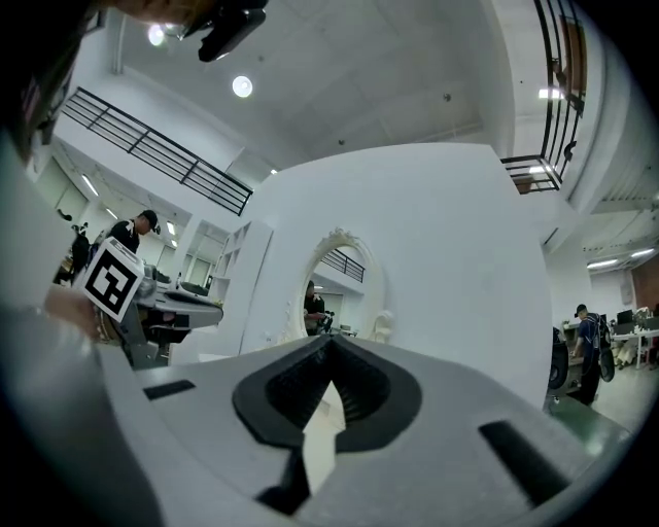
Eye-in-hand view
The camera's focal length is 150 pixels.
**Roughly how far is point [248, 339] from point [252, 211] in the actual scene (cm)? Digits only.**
237

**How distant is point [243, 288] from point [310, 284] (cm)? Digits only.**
82

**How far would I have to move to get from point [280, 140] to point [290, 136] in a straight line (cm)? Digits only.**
42

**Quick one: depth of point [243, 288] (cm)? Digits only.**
134

